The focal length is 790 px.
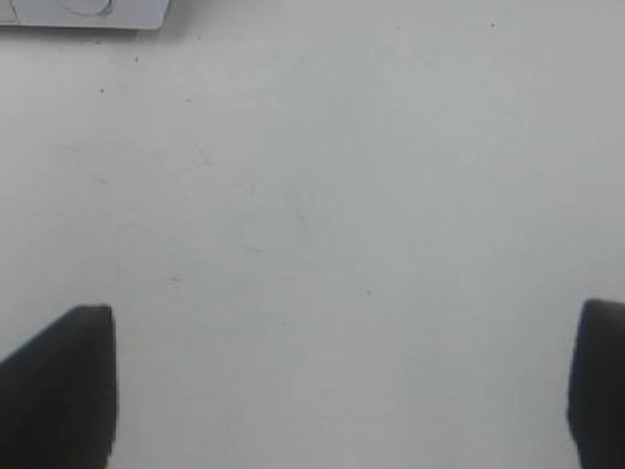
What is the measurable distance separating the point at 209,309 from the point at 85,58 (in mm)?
216

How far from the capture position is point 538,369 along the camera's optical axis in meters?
0.379

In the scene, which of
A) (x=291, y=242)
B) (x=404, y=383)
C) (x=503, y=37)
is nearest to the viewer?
(x=404, y=383)

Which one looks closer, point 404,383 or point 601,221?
point 404,383

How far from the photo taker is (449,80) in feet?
1.641

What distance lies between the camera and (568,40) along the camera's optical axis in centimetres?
52.3

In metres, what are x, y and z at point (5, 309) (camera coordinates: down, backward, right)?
(0.036, -0.408, -0.152)

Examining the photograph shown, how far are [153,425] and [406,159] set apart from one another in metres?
0.200

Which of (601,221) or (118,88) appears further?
(118,88)

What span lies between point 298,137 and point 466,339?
0.525ft

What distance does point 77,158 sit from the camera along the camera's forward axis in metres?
0.467

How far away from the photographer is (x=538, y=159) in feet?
1.504

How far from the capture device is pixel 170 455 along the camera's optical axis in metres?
0.362

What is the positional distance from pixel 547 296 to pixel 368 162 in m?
0.126

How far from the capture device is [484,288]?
1.332ft

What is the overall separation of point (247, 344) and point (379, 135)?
154 millimetres

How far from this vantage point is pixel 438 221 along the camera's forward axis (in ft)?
1.417

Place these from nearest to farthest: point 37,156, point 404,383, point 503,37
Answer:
point 404,383, point 37,156, point 503,37

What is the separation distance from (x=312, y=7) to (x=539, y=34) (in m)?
0.159

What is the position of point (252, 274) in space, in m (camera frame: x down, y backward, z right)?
(0.020, -0.416, -0.031)

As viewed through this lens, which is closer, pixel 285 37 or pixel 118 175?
pixel 118 175

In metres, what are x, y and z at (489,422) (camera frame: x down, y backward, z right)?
(0.083, -0.364, 0.079)

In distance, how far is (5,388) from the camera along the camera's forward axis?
9.3 cm
